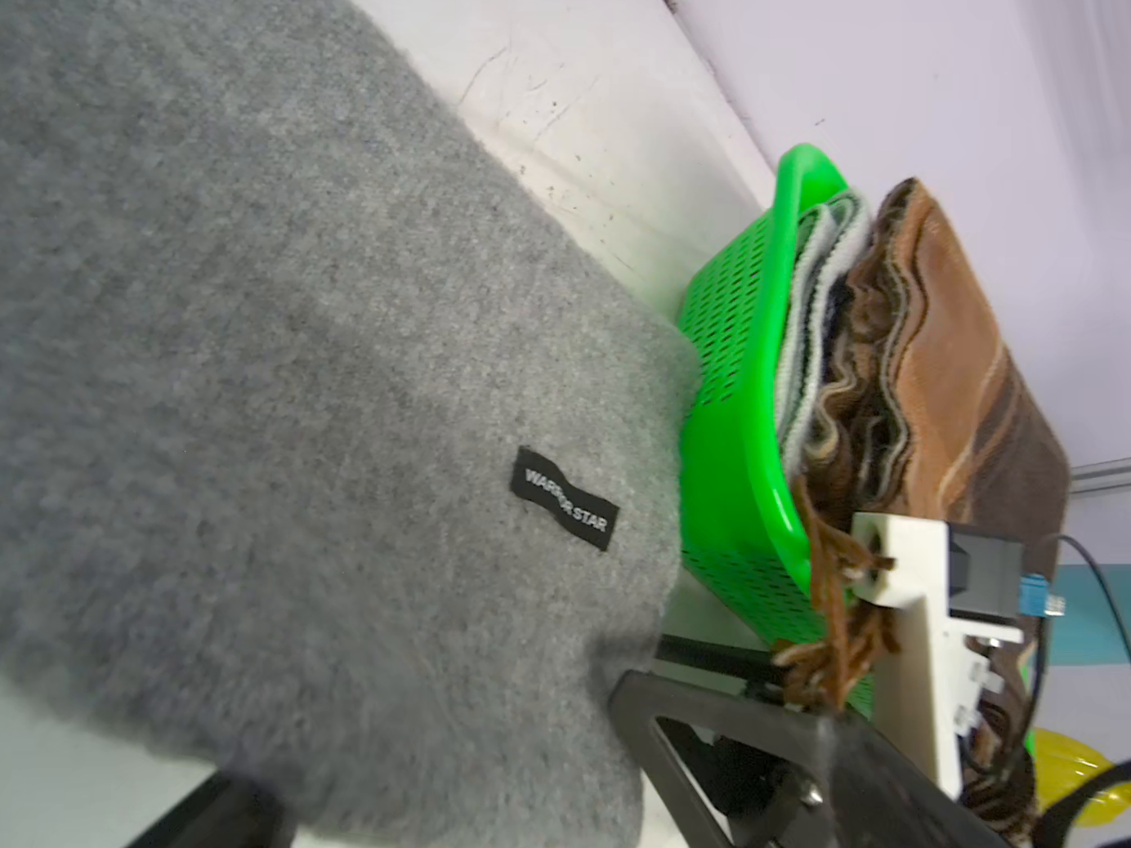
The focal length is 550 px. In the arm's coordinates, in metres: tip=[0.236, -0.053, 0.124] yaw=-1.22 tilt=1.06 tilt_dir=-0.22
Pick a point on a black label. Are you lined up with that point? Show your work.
Black label: at (540, 485)
Spot straight below the gripper: (392, 732)
Error right in the picture ~ 0.048 m
Error up in the picture ~ 0.073 m
Picture right, in the arm's axes = (cos(yaw), sin(yaw)) = (cos(-1.22), sin(-1.22)) = (0.344, -0.939)
Picture up, in the arm's axes = (-sin(yaw), cos(yaw)) = (0.939, 0.344)
Move = error right * picture right + error up * picture up = 0.048 * (0.344, -0.939) + 0.073 * (0.939, 0.344) = (0.085, -0.020) m
New position = tip + move = (0.236, -0.053) + (0.085, -0.020) = (0.321, -0.073) m
Distance to move = sqrt(0.085**2 + (-0.020)**2) = 0.087 m
Lined up (within 0.02 m)? 0.087 >= 0.02, so no
